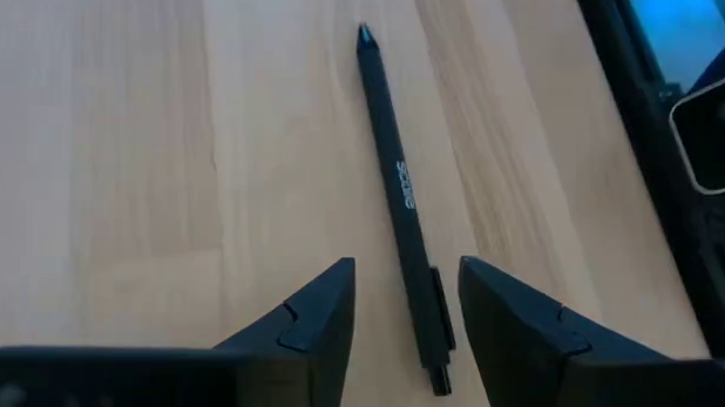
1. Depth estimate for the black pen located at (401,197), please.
147mm
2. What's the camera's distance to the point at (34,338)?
117mm
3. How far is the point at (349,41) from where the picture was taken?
168mm
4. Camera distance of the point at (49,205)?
127mm
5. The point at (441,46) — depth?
179mm
